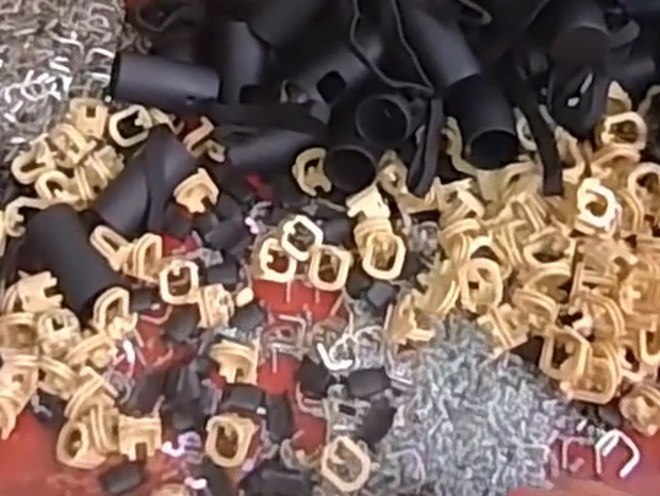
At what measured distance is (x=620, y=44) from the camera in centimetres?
44.1

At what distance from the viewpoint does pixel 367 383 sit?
450 mm

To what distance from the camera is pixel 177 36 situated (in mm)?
509

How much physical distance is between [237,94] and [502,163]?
16.0cm

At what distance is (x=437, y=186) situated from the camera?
1.556 feet

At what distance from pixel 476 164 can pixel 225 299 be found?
16.0cm

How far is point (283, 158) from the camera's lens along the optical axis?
1.612ft

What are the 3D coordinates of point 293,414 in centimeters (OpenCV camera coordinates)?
(-2.0, 8.4, 45.1)

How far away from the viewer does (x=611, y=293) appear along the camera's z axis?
0.438 m

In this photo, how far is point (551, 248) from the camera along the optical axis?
45.5 cm

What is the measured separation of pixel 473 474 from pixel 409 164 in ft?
0.540

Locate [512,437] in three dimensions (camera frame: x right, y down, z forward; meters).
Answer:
(0.089, 0.091, 0.434)

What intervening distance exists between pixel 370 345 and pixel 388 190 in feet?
0.293

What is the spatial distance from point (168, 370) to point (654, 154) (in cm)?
28.5

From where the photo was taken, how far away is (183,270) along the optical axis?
18.79 inches

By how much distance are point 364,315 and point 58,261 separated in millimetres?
170

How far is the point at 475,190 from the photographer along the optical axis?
1.586 ft

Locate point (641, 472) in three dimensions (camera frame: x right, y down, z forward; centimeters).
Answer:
(15.3, 10.8, 43.9)
